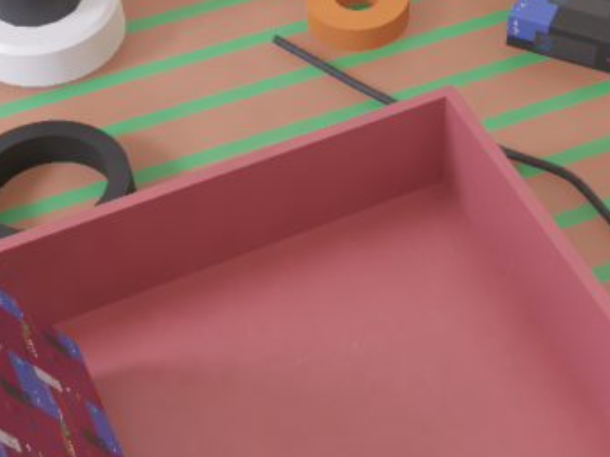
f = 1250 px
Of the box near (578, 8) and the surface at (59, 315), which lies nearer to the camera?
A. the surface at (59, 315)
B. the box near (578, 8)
A

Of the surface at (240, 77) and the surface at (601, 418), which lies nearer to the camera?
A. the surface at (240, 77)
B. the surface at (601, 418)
B

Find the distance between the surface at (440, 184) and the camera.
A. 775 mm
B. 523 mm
A

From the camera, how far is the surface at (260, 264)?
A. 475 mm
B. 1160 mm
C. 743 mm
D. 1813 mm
C

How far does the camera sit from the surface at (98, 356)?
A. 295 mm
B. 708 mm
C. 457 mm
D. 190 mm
B

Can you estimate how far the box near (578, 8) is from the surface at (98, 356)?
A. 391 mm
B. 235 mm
A

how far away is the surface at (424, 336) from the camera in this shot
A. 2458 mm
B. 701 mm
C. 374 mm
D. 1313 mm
B

